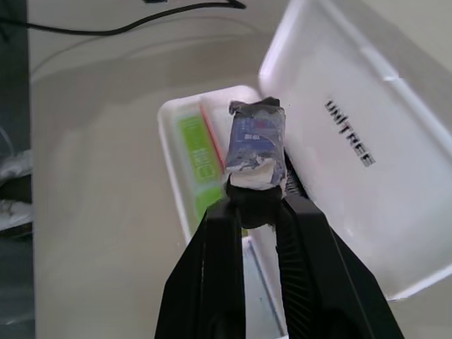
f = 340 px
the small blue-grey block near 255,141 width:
0.016 meters
